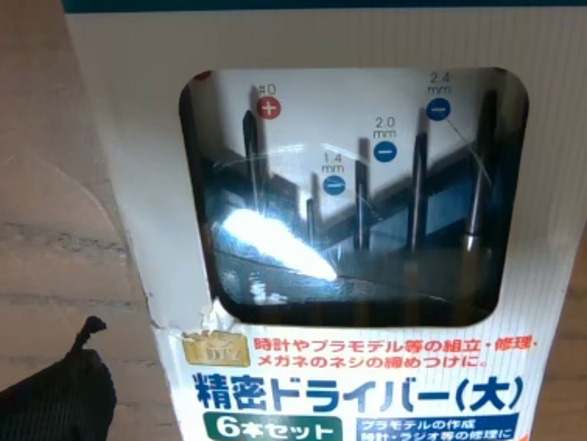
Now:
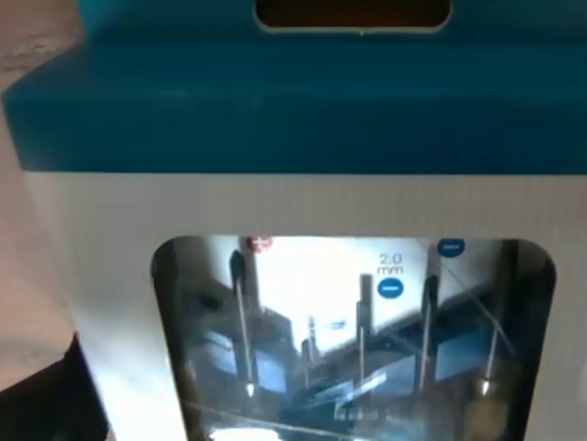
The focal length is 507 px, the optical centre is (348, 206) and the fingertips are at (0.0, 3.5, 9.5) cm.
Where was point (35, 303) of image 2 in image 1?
[58, 186]
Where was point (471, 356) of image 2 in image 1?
[456, 208]
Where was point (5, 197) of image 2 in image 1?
[29, 77]
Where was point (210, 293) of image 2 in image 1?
[226, 163]
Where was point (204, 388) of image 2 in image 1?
[224, 239]
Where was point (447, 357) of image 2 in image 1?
[436, 211]
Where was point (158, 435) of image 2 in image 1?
[182, 280]
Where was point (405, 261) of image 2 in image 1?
[398, 124]
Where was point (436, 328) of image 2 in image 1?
[426, 185]
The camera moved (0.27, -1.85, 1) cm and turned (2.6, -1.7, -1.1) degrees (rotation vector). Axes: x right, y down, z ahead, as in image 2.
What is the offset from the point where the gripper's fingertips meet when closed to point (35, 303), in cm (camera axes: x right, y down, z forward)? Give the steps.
Match in image 1: (58, 186)
Lens distortion: small
With the camera's turn undone = (58, 186) rotated by (-2.6, 1.7, 1.1) degrees = (78, 204)
Parallax in y = 204 - 303 = -99 px
Pixels from centre = 204 - 206 = -2 px
Depth = (focal length * move down - pixels from centre * move ahead) / parallax = (507 * (-1.85) - (-2) * 1) / (-99) = (-937.95 - (-2)) / (-99) = -935.95 / (-99) = 9.5 cm
Right of the camera = (x - centre x) * depth / focal length = (35 - 348) * 9.5 / 507 = -5.9 cm
Down from the camera = (y - centre y) * depth / focal length = (303 - 206) * 9.5 / 507 = 1.8 cm
Offset = (right, down, depth) - fingertips = (-5.9, 1.8, 9.5) - (0.0, 3.5, 9.5) = (-5.9, -1.7, 0.0) cm
Would closing now pinch that exact spot? no
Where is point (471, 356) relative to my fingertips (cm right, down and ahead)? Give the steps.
Match in image 1: (456, 208)
Lens distortion: small
With the camera's turn undone = (456, 208) rotated by (-2.6, 1.7, 1.1) degrees = (472, 233)
Parallax in y = 233 - 356 = -123 px
Pixels from centre = 233 - 206 = 27 px
Depth = (focal length * move down - pixels from centre * move ahead) / parallax = (507 * (-1.85) - 27 * 1) / (-123) = (-937.95 - 27) / (-123) = -964.95 / (-123) = 7.8 cm
Right of the camera = (x - centre x) * depth / focal length = (471 - 348) * 7.8 / 507 = 1.9 cm
Down from the camera = (y - centre y) * depth / focal length = (356 - 206) * 7.8 / 507 = 2.3 cm
Offset = (right, down, depth) - fingertips = (1.9, 2.3, 7.8) - (0.0, 3.5, 9.5) = (1.9, -1.2, -1.7) cm
Would closing now pinch that exact spot? maybe
